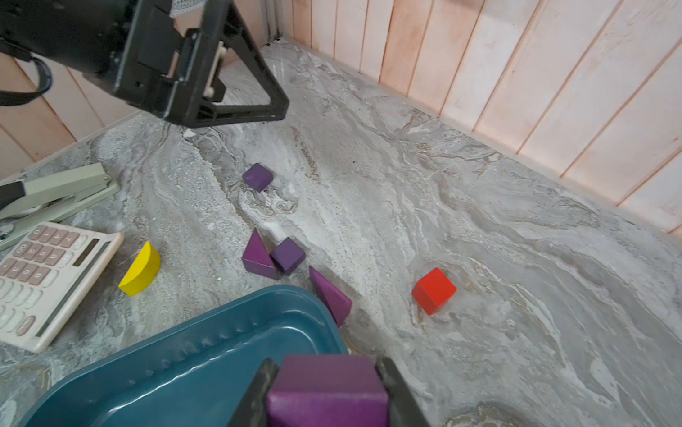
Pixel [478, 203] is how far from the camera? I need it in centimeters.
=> 42.8
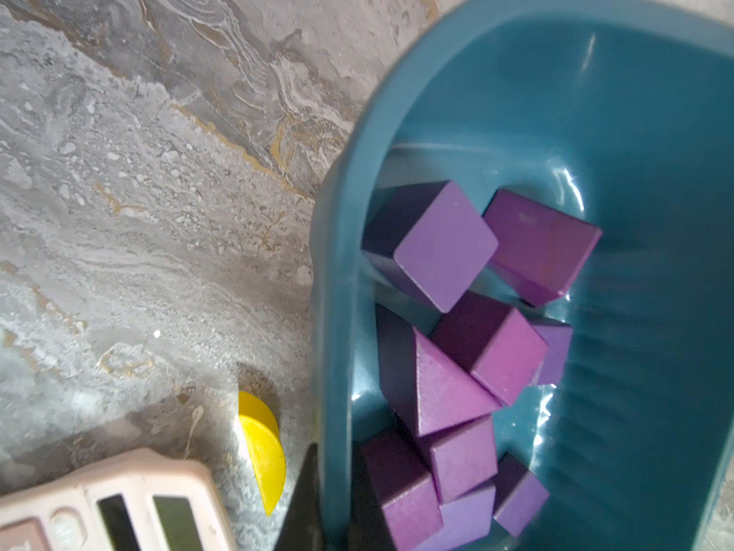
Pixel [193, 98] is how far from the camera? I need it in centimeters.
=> 13.6
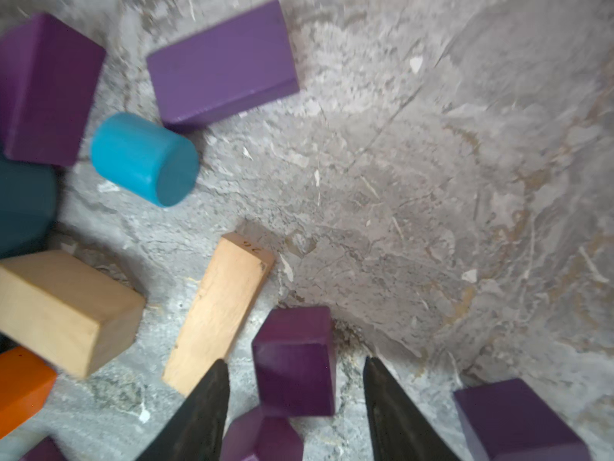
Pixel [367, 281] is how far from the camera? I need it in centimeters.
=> 11.9
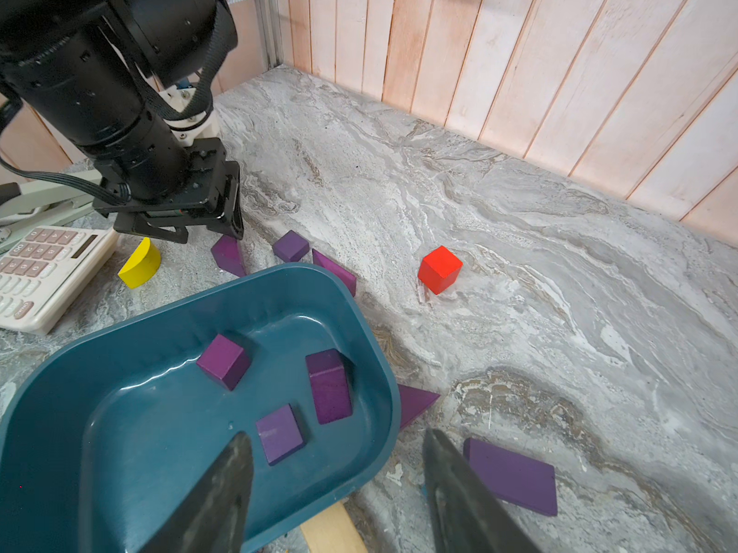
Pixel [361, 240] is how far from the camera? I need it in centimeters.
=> 38.1
